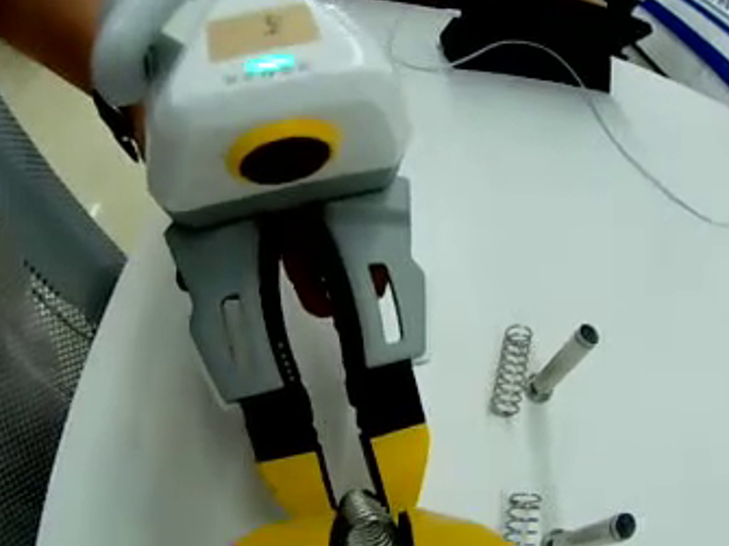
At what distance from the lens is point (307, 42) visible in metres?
0.093

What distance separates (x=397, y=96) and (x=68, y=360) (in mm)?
247

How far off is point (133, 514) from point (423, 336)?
15.3cm

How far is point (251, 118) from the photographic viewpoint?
9.3 centimetres

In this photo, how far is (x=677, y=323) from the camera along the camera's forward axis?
27.6 centimetres

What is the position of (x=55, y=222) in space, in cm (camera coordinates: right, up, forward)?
(-17.2, 3.0, 21.4)

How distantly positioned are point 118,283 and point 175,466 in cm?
11.9

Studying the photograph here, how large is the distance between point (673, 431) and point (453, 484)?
14.9 centimetres

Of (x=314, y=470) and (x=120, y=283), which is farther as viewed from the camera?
(x=120, y=283)

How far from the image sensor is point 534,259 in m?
0.294

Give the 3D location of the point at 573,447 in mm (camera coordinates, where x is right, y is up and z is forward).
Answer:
(110, -91, 212)

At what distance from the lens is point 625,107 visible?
1.605ft

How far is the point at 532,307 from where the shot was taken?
0.879ft

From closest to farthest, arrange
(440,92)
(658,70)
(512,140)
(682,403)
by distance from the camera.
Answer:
(682,403)
(512,140)
(440,92)
(658,70)

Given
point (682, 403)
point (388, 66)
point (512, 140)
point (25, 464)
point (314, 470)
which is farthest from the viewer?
point (512, 140)

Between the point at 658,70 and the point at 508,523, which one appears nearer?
the point at 508,523

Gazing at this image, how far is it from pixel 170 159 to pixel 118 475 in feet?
0.524

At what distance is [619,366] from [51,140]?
6.726 feet

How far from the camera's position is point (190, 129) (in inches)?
3.61

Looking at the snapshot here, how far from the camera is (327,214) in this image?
0.495 feet

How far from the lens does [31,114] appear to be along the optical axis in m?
1.667

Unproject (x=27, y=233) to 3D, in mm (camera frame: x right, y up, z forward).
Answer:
(-186, 24, 204)
